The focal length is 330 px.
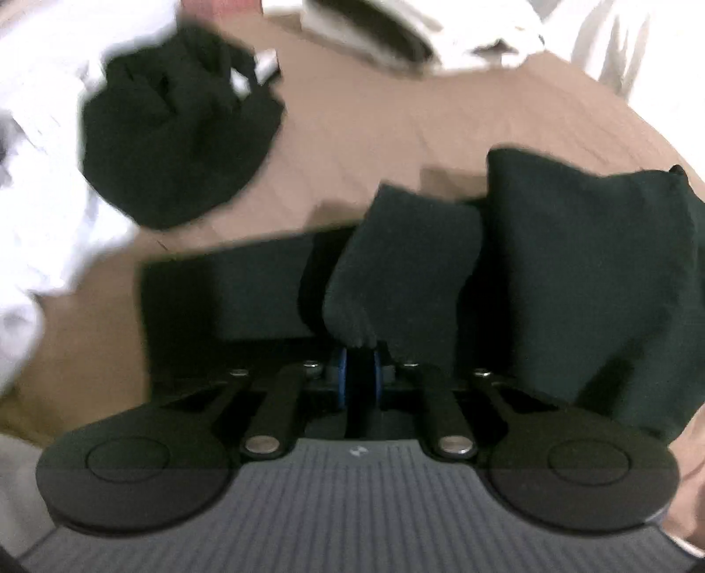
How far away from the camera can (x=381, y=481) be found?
56 millimetres

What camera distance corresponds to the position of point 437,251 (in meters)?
0.17

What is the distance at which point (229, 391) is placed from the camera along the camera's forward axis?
87mm

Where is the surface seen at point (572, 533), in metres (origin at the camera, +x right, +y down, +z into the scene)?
(0.038, 0.042, 0.037)

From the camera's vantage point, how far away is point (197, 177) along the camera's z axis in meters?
0.20

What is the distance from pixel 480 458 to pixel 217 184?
0.732 feet

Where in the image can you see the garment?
(406, 269)

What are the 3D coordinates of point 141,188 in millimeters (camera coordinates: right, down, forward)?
(-147, -72, 180)

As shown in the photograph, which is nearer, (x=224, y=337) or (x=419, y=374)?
(x=419, y=374)

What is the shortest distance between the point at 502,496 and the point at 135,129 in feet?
0.89

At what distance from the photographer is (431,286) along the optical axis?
0.539 ft

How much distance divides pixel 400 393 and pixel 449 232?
0.10m

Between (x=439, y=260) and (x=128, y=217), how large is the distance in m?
0.21

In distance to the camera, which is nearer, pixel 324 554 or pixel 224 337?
pixel 324 554

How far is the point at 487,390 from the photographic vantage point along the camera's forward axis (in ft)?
0.28

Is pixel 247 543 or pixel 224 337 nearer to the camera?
pixel 247 543

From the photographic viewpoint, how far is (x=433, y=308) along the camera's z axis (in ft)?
0.54

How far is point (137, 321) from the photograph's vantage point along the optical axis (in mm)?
169
